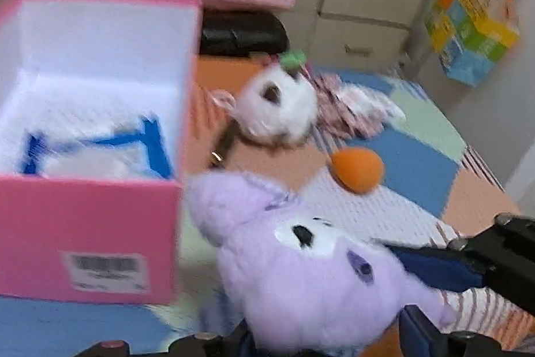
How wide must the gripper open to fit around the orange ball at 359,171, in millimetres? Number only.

50

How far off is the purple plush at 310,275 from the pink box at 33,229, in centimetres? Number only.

15.9

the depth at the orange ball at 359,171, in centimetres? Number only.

38.9

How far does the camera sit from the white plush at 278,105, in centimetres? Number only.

37.8

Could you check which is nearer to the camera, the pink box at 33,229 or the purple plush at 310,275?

purple plush

